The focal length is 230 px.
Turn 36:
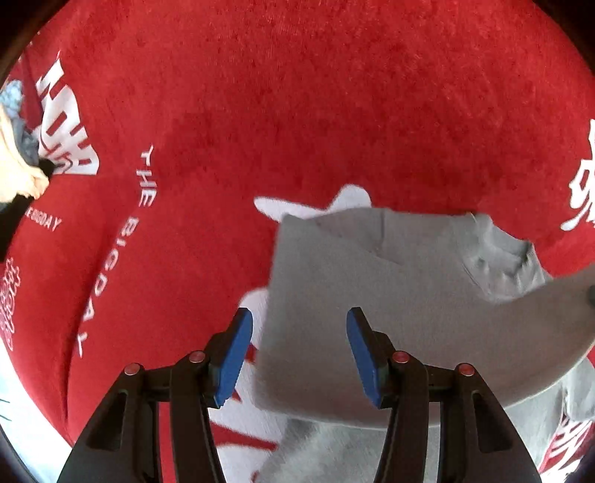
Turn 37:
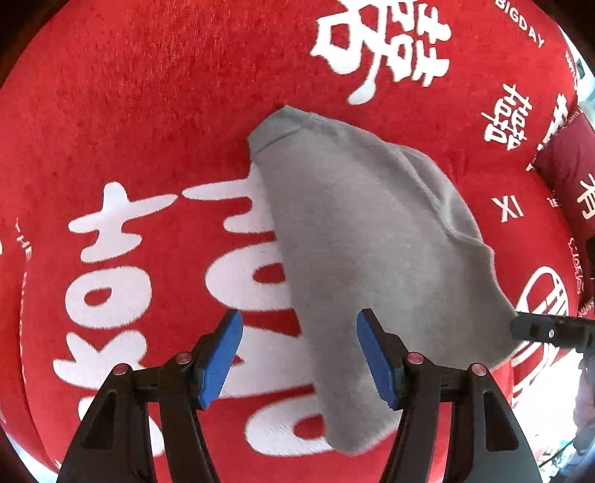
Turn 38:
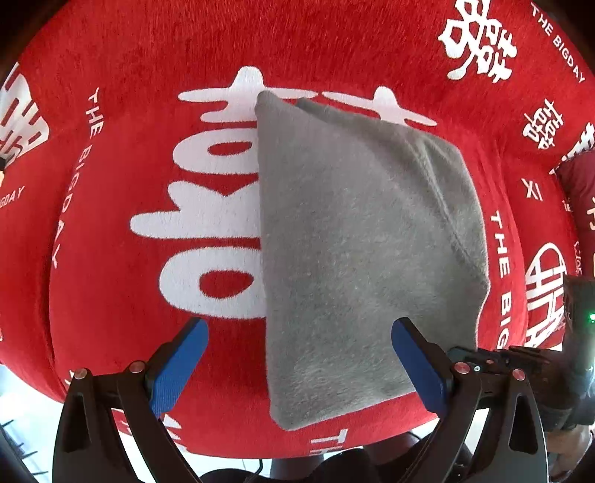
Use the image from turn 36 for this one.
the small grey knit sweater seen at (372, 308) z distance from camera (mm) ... 193
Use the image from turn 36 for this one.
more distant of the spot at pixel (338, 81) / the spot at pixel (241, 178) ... spot at pixel (241, 178)
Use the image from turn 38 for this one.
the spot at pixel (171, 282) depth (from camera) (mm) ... 182
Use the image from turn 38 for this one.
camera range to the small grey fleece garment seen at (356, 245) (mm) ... 184
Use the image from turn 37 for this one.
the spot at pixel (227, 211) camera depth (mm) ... 228
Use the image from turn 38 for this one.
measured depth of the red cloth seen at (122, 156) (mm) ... 208
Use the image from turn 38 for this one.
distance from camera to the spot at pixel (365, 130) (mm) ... 218
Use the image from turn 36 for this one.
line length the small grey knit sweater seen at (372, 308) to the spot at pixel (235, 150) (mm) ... 235
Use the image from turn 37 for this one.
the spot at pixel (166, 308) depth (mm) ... 180
